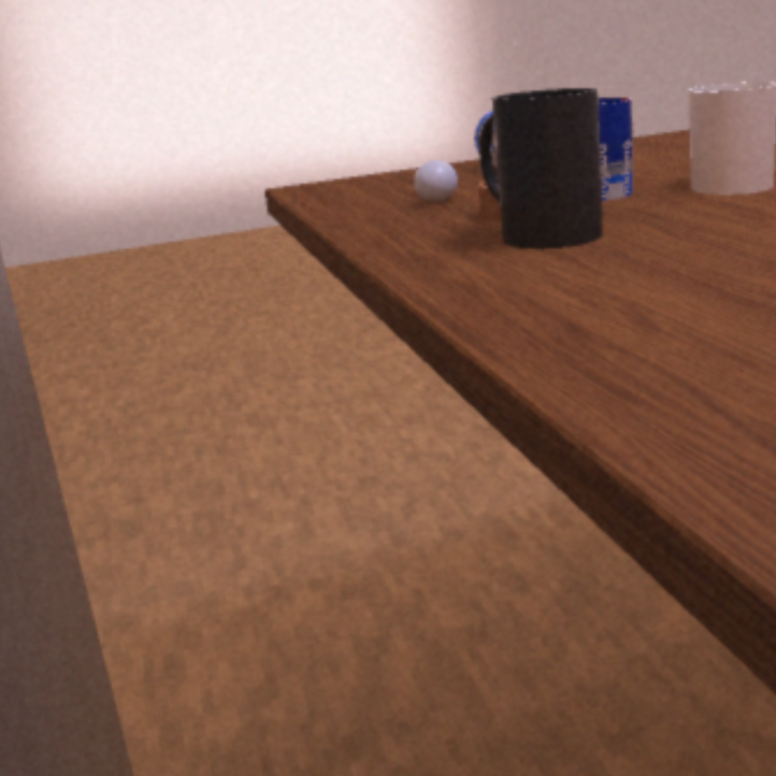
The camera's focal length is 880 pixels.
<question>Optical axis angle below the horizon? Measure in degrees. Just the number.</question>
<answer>22</answer>
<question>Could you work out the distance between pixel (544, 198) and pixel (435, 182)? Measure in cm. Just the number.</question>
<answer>20.7</answer>
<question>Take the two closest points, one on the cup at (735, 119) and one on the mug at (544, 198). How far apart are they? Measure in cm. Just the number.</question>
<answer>14.1</answer>
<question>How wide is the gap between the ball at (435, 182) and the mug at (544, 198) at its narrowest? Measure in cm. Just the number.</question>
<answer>10.8</answer>
